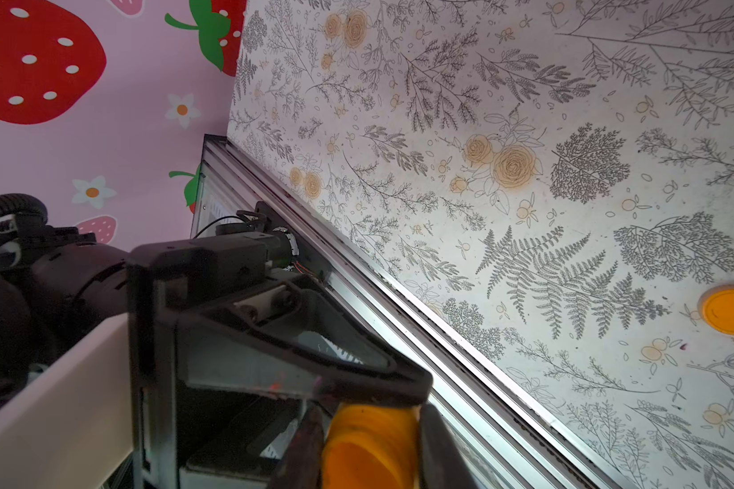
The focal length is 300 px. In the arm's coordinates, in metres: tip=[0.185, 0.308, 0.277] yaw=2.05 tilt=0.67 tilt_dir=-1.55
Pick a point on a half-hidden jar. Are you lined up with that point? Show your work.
Half-hidden jar: pixel (369, 466)
Going straight down, the gripper lands at: (370, 426)
Offset right in the image: about 0.010 m
Offset up in the image: about 0.002 m
Image right, in the arm's axes = (cos(yaw), sin(yaw)) = (cos(2.05), sin(2.05)) = (-0.461, 0.887)
Image up, in the arm's axes = (-sin(yaw), cos(yaw)) = (-0.887, -0.461)
Move = offset right * image right + offset up * image up = 0.010 * (-0.461, 0.887) + 0.002 * (-0.887, -0.461) = (-0.006, 0.008) m
Target = tip + move = (0.185, 0.308) + (-0.006, 0.008) = (0.179, 0.316) m
Length of the move = sqrt((-0.006)^2 + 0.008^2) = 0.010 m
Lined up (within 0.02 m)? 0.010 < 0.02, so yes
